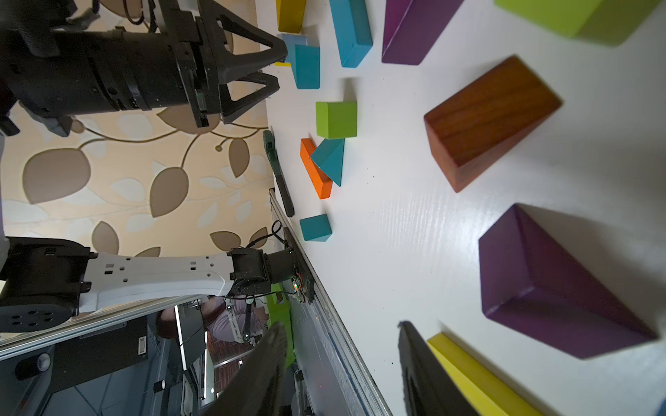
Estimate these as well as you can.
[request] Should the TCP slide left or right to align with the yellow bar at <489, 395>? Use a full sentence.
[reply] The yellow bar at <489, 395> is positioned to the gripper's right.
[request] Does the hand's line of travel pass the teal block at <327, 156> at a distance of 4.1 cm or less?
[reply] yes
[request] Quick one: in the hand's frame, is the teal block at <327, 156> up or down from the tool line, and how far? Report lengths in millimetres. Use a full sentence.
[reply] The up/down move of the end effector in its own frame that lines it up with the teal block at <327, 156> is 20 mm up.
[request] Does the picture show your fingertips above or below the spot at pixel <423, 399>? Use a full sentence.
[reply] In the picture, the fingertips are above the spot at pixel <423, 399>.
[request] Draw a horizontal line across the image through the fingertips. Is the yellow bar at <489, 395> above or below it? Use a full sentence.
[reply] The yellow bar at <489, 395> appears below the fingertips in the image.
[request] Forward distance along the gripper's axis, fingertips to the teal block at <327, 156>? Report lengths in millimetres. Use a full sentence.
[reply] Only counting the approach direction, the teal block at <327, 156> is forward of the fingertip plane by 175 mm.
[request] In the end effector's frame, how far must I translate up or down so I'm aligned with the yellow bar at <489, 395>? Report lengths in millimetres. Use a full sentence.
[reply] The gripper's vertical error to the yellow bar at <489, 395>, expressed in its own frame, is 50 mm down.
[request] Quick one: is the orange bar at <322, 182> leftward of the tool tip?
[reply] yes
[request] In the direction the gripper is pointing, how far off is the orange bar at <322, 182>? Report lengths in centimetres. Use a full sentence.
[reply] Measured along the approach axis, the fingertips are short of the orange bar at <322, 182> by 20.1 cm.
